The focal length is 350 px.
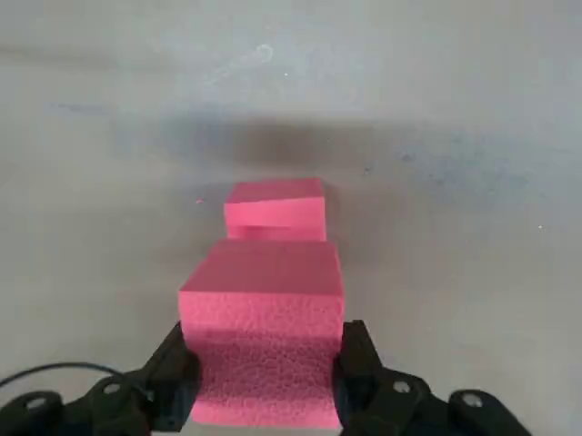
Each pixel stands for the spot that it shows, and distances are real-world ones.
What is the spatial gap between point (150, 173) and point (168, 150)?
0.024 m

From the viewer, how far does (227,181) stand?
10.61 inches

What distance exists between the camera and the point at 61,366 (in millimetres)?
322

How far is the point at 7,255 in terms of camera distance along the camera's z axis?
0.936ft

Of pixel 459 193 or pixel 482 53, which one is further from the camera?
pixel 459 193

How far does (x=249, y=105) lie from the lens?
0.252m

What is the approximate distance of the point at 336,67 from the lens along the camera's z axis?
0.245 meters

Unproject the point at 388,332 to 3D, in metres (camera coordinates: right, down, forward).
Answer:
(0.086, 0.101, 0.317)

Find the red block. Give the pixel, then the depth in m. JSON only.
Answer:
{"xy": [263, 345], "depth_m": 0.122}

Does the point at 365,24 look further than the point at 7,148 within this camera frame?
No

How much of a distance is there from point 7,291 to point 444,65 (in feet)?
1.282

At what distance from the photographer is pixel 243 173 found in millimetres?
268

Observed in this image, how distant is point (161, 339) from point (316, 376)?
23.4 centimetres

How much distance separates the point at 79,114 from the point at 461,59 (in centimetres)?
27.5

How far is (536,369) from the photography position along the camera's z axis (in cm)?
33.5

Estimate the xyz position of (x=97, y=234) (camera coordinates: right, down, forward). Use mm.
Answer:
(-158, 11, 281)

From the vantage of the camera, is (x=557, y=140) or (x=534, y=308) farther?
(x=534, y=308)

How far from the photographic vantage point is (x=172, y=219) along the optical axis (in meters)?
0.278
